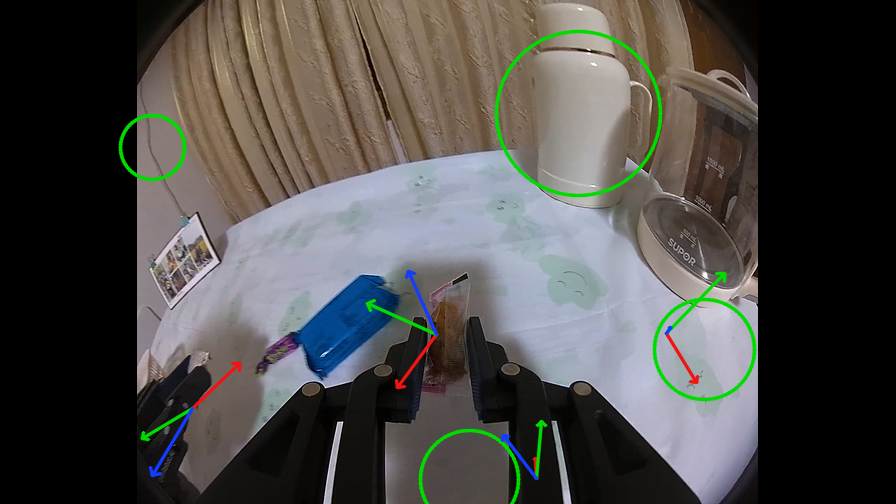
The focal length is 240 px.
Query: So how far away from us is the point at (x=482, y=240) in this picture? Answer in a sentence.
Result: The point at (x=482, y=240) lies at roughly 235 mm from the camera.
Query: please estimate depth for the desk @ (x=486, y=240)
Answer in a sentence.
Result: The desk @ (x=486, y=240) appears at a camera distance of 234 mm.
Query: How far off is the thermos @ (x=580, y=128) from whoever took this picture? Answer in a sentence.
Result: The image puts the thermos @ (x=580, y=128) at a depth of 185 mm.
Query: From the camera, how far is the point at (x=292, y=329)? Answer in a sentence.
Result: The z-distance from the camera to the point at (x=292, y=329) is 202 mm.
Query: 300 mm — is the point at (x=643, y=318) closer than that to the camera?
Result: Yes.
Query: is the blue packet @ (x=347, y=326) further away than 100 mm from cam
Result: Yes.
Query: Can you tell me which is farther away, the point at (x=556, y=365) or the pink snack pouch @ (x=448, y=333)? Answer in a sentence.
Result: Seen from the camera, of the point at (x=556, y=365) and the pink snack pouch @ (x=448, y=333) the further one is the point at (x=556, y=365).
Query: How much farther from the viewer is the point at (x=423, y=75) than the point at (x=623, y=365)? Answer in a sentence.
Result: The offset in depth of the point at (x=423, y=75) relative to the point at (x=623, y=365) is 403 mm.
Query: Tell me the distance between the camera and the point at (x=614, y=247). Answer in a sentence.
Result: From the viewpoint of this photo, the point at (x=614, y=247) is 188 mm away.
